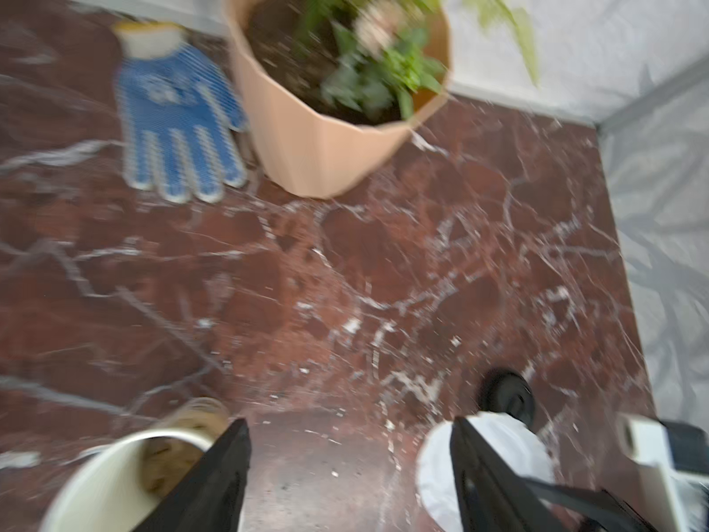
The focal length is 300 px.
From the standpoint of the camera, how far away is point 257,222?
0.369 m

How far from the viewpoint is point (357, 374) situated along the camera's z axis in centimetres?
37.5

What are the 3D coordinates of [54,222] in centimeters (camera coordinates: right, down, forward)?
(-31.0, -4.2, 29.7)

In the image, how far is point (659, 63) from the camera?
547 millimetres

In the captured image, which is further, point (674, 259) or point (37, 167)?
point (674, 259)

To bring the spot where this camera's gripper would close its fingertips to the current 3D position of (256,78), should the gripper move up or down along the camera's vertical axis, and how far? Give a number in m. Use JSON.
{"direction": "up", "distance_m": 0.175}

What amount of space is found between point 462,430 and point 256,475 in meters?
0.313

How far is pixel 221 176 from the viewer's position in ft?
1.179

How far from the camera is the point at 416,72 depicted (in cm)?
24.2

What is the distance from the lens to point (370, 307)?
0.398 m

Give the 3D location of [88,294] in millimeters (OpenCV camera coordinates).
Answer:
(-272, 27, 296)

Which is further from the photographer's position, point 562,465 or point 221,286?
point 562,465

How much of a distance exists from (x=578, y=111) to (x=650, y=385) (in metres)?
0.519

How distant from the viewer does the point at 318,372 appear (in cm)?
35.9

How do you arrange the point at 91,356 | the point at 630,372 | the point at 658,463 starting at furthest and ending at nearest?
the point at 630,372 > the point at 91,356 > the point at 658,463

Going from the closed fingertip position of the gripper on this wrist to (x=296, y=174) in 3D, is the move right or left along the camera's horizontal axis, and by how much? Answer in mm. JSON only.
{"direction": "left", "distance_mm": 60}

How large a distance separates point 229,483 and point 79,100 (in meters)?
0.437

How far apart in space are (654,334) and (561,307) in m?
0.261

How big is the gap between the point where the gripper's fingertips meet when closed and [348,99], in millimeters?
261

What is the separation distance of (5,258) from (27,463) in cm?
18.0

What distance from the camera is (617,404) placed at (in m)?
0.516

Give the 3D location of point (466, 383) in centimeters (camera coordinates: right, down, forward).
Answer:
(15.7, 15.5, 42.6)

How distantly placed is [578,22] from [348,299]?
0.534 m

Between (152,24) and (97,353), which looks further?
(152,24)

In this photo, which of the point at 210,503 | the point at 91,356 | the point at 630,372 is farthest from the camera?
the point at 630,372

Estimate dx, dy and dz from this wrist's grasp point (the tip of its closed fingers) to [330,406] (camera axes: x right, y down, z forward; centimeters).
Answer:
(-2.6, 10.7, 26.1)

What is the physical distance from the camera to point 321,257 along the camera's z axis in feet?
1.273
